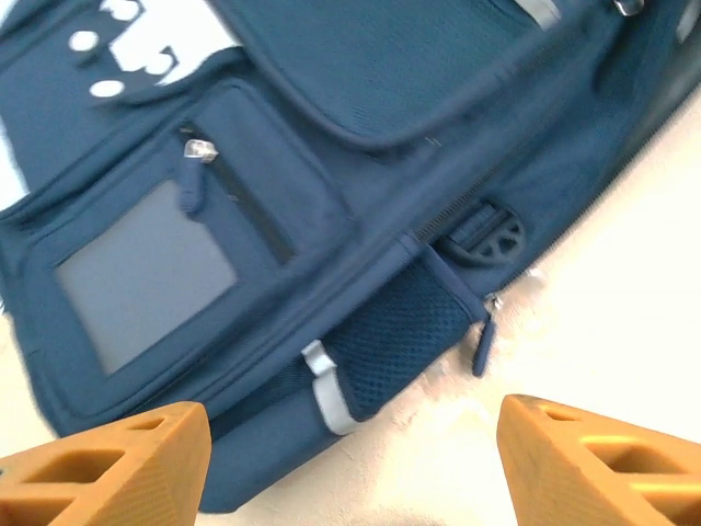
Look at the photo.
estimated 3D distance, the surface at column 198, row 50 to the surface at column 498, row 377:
233 millimetres.
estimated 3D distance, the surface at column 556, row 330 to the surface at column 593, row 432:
134 millimetres.
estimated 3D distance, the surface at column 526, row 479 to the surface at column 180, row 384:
163 millimetres.
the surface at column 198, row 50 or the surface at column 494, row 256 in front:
The surface at column 494, row 256.
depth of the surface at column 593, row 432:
72 millimetres.
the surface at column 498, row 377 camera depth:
196 millimetres.
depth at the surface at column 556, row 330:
194 millimetres.
